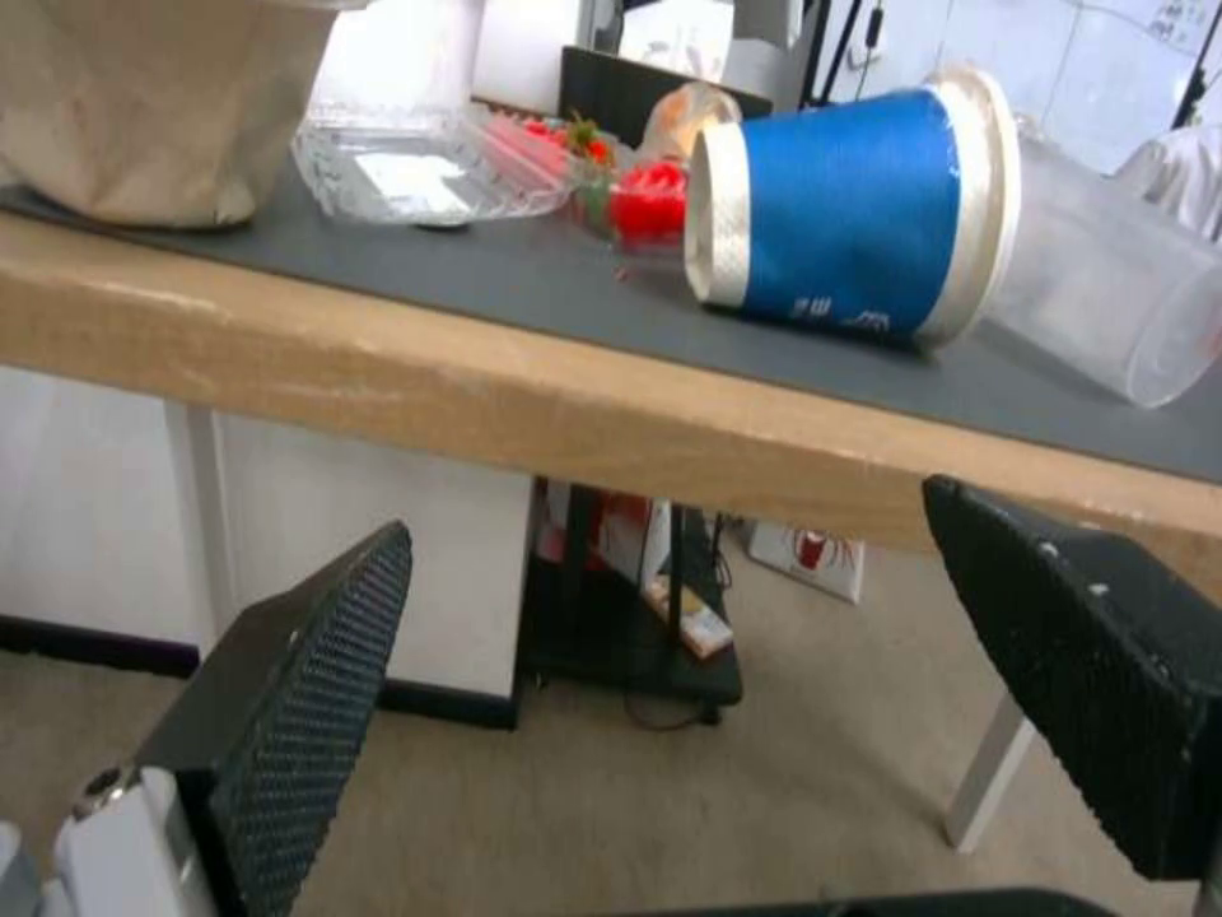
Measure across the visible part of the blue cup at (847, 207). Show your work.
True span: about 12.4 cm
Edges: (688, 207), (1017, 207)
Span in the image = 1017 - 688 = 329 px
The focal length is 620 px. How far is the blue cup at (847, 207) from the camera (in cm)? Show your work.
Distance = focal length * true span / span in the image = 620 * 12.4 / 329 = 23.4 cm
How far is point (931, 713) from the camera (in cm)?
130.0
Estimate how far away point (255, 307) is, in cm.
16.5
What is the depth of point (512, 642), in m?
0.995
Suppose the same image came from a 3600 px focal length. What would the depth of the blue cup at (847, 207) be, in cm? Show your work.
Distance = focal length * true span / span in the image = 3600 * 12.4 / 329 = 135.7 cm
